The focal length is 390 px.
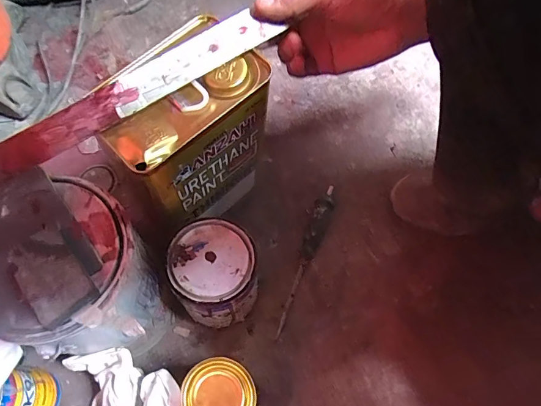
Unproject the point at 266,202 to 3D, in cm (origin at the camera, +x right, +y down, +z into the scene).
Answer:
(-0.9, 0.2, 58.6)

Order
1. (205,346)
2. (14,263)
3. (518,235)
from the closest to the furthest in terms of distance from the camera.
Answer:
(14,263), (205,346), (518,235)

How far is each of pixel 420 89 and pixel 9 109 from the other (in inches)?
26.21

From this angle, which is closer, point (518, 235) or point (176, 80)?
point (176, 80)

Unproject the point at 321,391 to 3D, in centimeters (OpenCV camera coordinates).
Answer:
(6.3, 23.7, 47.2)

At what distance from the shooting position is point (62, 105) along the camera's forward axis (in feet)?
2.146

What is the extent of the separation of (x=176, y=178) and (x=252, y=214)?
214 millimetres

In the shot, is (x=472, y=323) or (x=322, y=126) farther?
(x=322, y=126)

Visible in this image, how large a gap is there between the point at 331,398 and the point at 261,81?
14.85 inches

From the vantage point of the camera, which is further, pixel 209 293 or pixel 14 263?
pixel 209 293

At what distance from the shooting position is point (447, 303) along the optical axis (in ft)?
1.733

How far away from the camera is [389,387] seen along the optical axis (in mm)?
479

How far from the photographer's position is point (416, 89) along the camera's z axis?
66.4 centimetres

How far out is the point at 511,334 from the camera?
512mm

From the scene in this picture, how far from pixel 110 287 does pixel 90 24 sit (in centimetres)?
57.6

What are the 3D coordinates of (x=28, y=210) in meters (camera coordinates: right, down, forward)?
(-0.231, 0.007, 0.346)

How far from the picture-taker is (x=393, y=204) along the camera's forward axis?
0.575 m

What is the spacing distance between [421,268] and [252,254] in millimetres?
261

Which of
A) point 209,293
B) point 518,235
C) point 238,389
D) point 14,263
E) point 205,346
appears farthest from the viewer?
point 518,235

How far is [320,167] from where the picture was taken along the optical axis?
0.620m

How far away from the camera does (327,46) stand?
394 mm

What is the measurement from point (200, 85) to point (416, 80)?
0.429 m

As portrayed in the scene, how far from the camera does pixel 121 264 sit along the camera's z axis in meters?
0.329
